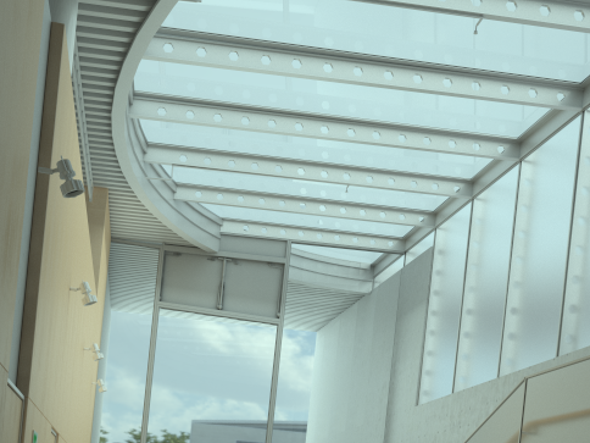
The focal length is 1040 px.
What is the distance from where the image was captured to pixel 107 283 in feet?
55.3

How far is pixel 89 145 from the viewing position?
40.9ft

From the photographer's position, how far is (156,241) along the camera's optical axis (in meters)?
17.1

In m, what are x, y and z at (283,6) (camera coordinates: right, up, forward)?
(-0.08, 1.75, 9.99)

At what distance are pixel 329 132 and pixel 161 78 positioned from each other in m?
1.98

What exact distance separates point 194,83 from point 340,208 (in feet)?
15.1

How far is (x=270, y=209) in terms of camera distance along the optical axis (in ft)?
51.8

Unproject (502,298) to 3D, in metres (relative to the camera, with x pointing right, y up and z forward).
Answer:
(2.47, -0.87, 12.55)

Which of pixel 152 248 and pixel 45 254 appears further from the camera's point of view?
pixel 152 248

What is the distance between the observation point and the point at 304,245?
17526 millimetres

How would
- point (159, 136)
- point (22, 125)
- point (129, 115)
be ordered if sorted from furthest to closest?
point (159, 136) → point (129, 115) → point (22, 125)

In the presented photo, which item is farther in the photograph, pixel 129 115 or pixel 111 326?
pixel 111 326

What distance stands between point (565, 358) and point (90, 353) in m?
6.07

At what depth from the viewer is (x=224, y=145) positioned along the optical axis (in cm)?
1381

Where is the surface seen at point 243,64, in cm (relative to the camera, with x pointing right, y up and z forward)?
(-48, 139, 1074)

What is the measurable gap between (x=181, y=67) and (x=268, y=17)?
1.58m

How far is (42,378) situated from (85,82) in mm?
4555

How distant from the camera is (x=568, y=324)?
10.4 meters

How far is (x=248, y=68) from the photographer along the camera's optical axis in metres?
10.7

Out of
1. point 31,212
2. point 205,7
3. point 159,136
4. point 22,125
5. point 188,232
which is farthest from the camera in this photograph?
point 188,232

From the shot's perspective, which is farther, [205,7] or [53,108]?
[205,7]

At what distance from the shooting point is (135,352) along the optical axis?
16.6 meters

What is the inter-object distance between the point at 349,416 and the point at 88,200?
5.58m
